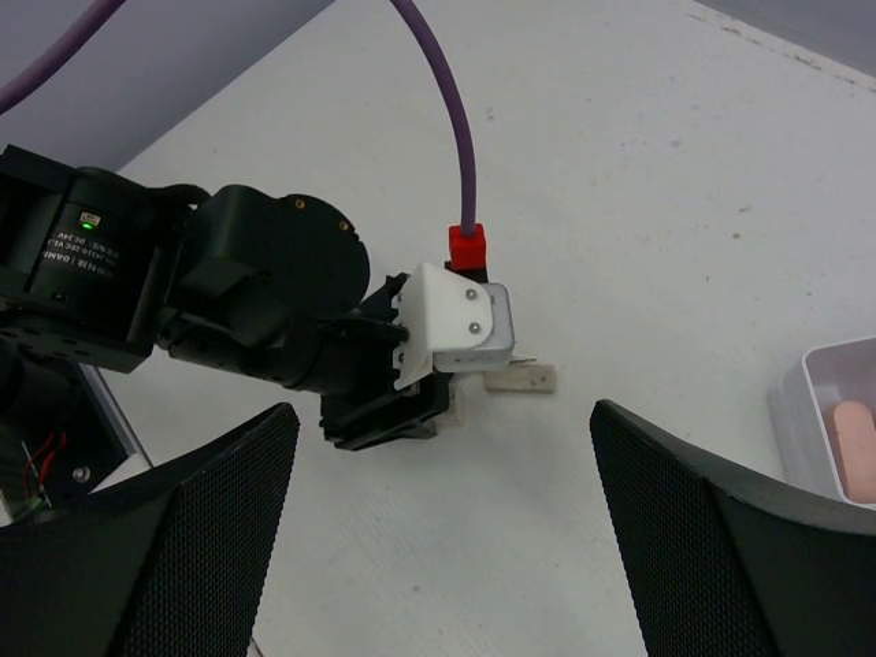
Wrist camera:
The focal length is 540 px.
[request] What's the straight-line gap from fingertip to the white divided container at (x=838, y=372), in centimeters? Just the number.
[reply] 32.5
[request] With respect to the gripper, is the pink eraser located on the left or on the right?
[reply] right
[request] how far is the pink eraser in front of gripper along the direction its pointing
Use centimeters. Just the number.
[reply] 9.0
